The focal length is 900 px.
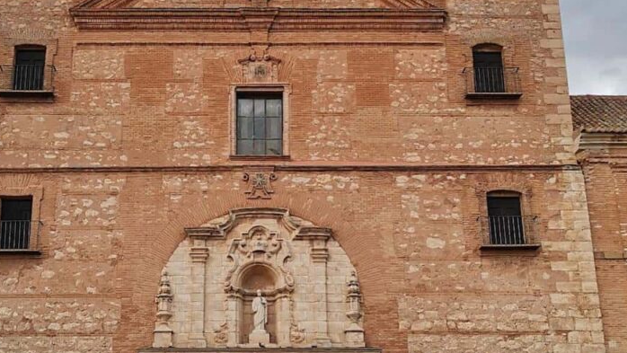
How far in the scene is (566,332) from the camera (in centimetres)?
1518

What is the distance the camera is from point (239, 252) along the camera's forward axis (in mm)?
15267

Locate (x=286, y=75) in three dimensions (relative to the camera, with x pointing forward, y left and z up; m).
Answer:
(16.57, 0.51, 1.87)

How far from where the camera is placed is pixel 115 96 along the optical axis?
1617 centimetres

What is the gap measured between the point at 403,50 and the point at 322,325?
216 inches

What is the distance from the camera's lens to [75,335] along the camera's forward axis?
14568 mm

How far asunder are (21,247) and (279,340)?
15.5ft

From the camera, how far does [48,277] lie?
586 inches

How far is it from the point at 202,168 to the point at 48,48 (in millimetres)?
3754

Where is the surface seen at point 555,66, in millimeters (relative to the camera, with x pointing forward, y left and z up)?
(17069, -4490, 2048)

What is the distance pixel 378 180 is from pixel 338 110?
150 centimetres

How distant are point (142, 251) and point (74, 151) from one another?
7.37 feet

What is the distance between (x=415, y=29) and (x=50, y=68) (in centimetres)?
681

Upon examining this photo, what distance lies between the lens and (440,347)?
14947 mm

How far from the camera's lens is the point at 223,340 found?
1463 cm

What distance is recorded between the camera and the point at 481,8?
17422mm

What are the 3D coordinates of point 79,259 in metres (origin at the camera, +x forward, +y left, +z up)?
(15.07, 3.99, -1.41)

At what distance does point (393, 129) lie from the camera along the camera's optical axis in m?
16.3
